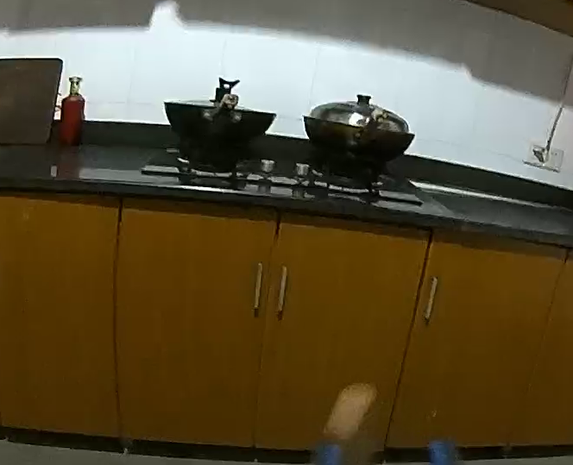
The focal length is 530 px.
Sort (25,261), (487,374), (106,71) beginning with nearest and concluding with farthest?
(25,261), (487,374), (106,71)

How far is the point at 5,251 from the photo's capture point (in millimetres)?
1248

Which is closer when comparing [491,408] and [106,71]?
[491,408]

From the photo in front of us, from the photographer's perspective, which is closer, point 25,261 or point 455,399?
point 25,261

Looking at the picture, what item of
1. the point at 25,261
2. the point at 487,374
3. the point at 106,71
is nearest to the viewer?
the point at 25,261

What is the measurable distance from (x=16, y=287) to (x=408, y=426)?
46.50 inches

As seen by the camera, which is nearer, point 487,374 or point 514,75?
point 487,374

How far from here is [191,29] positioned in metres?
1.724

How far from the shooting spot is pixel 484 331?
1.397 meters

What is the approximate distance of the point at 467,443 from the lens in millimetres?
1492

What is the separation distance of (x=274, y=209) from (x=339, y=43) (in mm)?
799

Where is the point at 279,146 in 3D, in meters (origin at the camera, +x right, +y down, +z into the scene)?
(-0.030, -0.295, 1.803)

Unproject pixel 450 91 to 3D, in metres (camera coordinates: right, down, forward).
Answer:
(0.570, -0.531, 1.823)

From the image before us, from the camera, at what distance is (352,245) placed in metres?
1.316

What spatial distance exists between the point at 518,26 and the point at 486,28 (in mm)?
136

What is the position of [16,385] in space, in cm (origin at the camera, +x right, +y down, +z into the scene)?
(-79.0, 39.1, 133.4)

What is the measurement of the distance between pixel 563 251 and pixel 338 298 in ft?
2.159

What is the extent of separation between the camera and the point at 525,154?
189.0 centimetres

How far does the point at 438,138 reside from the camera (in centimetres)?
185.8

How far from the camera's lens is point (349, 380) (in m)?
1.403

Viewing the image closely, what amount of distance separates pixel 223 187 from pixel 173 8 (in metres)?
0.835

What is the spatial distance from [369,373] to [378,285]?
0.846 feet

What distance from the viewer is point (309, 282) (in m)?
1.328
